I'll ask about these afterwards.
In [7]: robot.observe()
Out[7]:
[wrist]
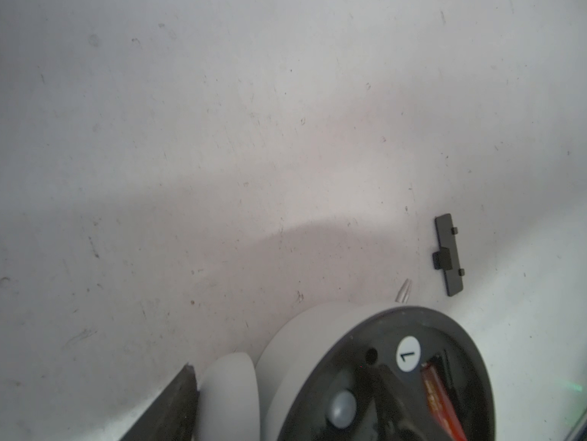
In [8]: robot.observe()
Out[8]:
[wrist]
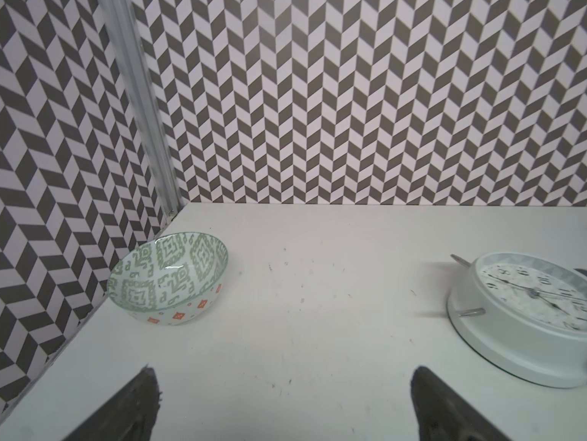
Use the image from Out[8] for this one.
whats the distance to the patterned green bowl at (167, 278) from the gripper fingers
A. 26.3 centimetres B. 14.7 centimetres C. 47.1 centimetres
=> A.
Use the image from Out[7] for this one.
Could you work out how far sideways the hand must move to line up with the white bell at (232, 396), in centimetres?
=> Left 1.0 centimetres
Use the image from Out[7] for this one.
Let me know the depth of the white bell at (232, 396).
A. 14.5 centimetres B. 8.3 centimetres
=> B.
